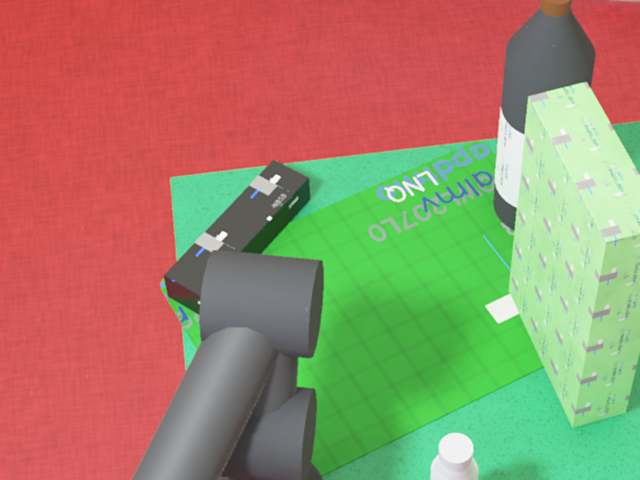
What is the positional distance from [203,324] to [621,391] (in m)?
0.444

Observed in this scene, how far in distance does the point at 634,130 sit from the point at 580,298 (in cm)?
43.0

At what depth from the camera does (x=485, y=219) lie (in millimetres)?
1628

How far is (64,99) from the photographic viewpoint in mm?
2920

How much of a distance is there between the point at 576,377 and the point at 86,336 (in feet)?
4.364

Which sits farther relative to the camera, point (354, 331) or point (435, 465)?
point (354, 331)

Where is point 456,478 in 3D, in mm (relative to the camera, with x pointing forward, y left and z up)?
(1311, -121, -211)

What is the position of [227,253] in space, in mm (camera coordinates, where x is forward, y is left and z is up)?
(1253, 78, -11)

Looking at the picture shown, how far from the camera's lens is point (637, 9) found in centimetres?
301.3

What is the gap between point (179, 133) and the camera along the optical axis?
9.356 feet

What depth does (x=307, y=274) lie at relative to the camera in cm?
122.7

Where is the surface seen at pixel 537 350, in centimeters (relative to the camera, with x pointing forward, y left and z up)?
(151.4, -22.2, -11.3)

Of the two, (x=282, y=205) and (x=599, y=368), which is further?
(x=282, y=205)

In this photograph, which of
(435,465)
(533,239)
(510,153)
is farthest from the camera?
(510,153)

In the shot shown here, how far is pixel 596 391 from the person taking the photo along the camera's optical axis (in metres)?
1.418

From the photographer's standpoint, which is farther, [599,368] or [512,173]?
[512,173]

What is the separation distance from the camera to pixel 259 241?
5.222ft

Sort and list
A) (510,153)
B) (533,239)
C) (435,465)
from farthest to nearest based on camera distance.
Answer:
(510,153), (533,239), (435,465)

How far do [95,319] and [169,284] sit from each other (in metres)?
1.063

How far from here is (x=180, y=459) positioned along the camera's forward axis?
1.204 meters

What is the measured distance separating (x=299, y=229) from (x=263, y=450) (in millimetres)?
420

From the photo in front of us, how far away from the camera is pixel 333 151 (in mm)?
2807

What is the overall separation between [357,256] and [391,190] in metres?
0.100
